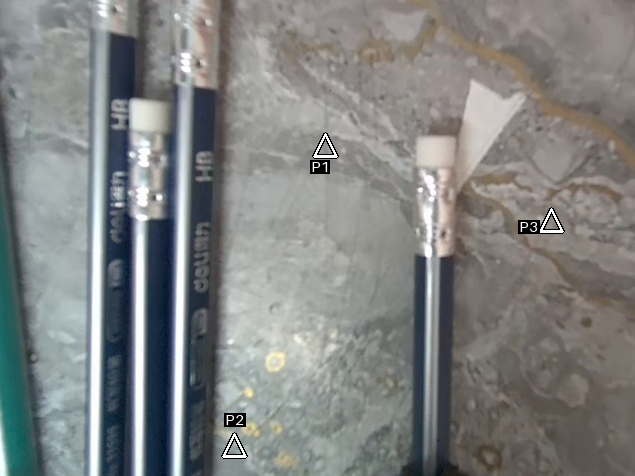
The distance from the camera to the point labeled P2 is 10.8 centimetres.
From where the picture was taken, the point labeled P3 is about 8.2 centimetres away.
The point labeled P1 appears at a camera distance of 9.2 centimetres.
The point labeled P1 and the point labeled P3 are 4.3 centimetres apart.
